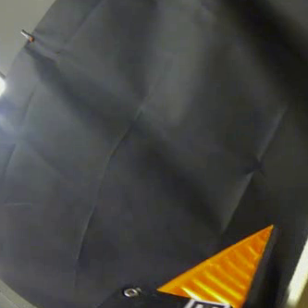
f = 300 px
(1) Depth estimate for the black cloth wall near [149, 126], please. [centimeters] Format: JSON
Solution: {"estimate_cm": 95.5}
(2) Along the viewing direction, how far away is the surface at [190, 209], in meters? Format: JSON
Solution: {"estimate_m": 0.886}
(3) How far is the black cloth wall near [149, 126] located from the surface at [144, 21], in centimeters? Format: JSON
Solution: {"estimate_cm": 40.6}
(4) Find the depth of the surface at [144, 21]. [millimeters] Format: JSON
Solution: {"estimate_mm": 980}
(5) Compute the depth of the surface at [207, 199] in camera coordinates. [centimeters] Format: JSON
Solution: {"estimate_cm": 86.2}
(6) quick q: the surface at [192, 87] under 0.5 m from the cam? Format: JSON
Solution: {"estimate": false}
